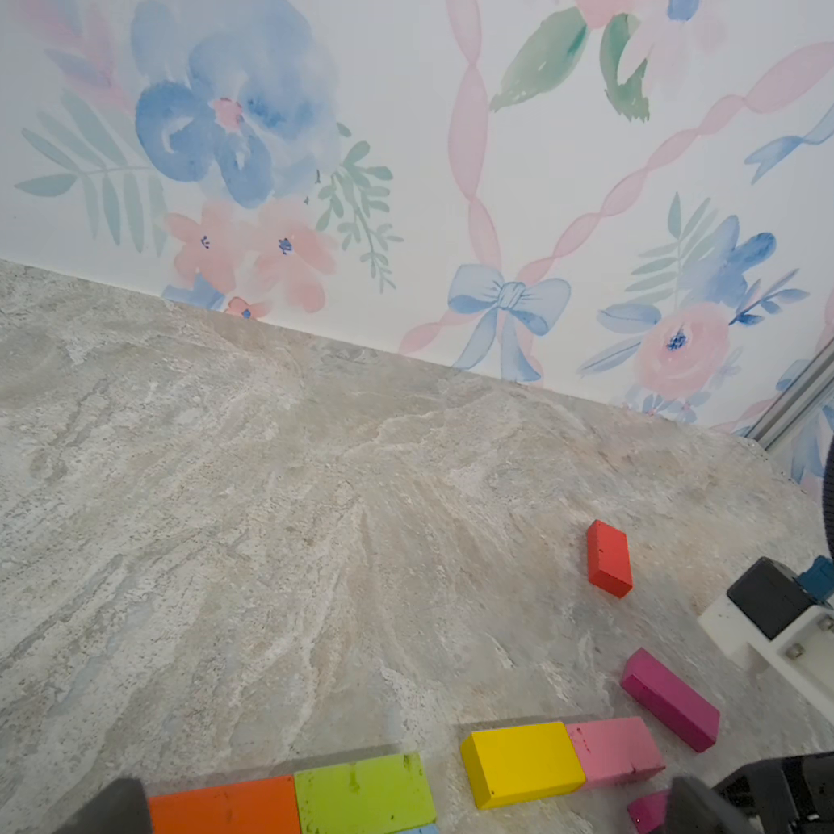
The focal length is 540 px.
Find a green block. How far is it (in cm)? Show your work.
Pixel: (363, 799)
Edge pixels: (299, 818), (430, 794)
Apparent size = sqrt((430 - 299)^2 + (818 - 794)^2) = 133 px
True size: about 5.7 cm
Distance from the camera = focal length * true size / apparent size = 540 * 5.7 / 133 = 23.1 cm
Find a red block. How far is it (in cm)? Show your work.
Pixel: (610, 577)
Edge pixels: (608, 525), (610, 593)
Apparent size = sqrt((610 - 608)^2 + (593 - 525)^2) = 68 px
True size: about 5.4 cm
Distance from the camera = focal length * true size / apparent size = 540 * 5.4 / 68 = 42.9 cm
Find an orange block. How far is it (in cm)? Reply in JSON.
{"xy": [228, 830], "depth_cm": 19.9}
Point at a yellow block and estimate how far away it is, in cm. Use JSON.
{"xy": [519, 762], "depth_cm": 26.3}
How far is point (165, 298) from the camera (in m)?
0.476
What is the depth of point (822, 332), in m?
0.697
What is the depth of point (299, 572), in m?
0.309
